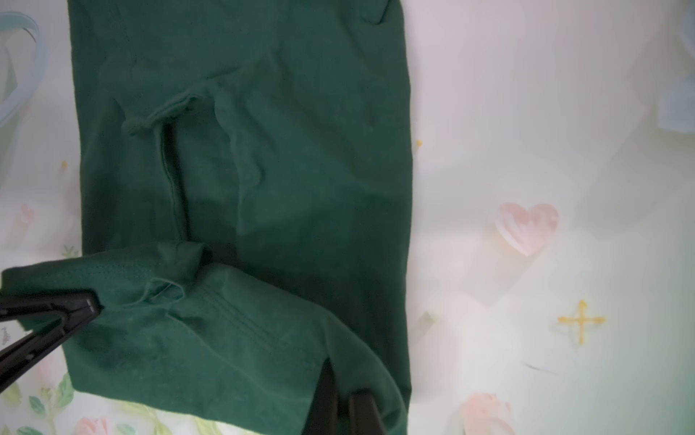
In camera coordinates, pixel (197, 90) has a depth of 16.7 cm.
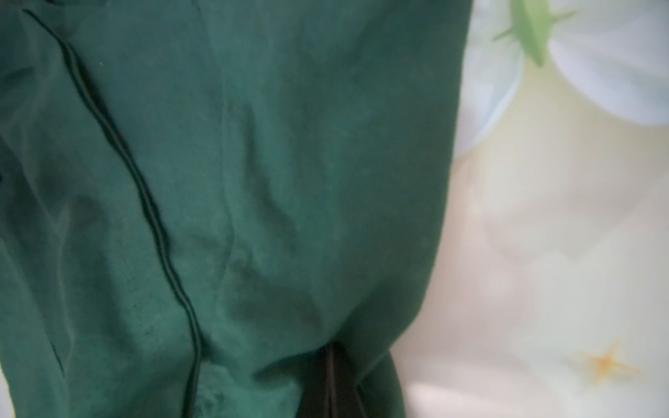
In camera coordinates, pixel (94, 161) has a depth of 11.3 cm.
